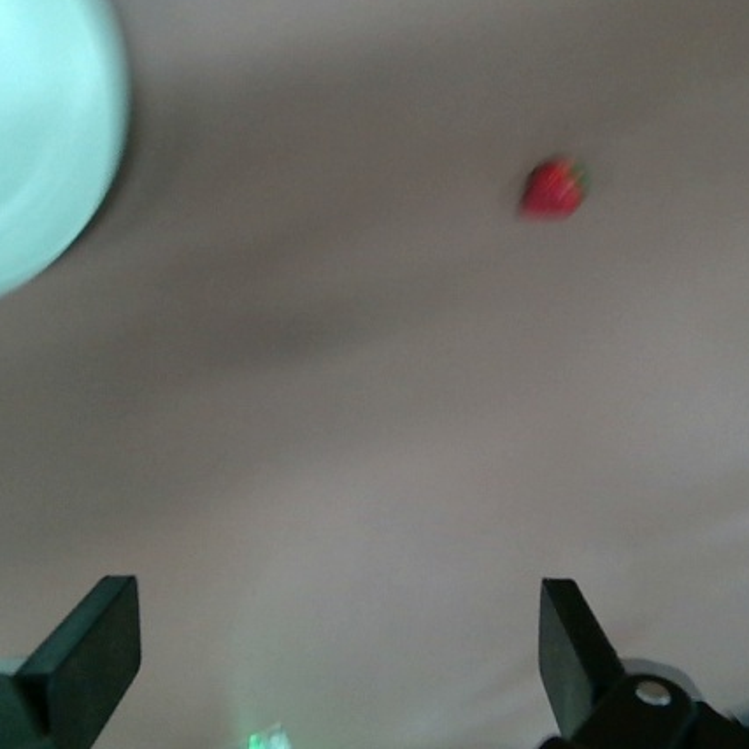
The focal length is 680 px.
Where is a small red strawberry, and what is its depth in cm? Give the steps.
Pixel: (556, 183)
Endpoints: (527, 187), (584, 187)
Span in pixels = 584 - 527 = 57 px
True span ≈ 3.3 cm
Depth = focal length × true span / span in pixels = 680 × 3.3 / 57 = 39.4 cm
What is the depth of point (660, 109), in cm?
39.8
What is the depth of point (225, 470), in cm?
42.9
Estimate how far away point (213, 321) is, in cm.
38.2
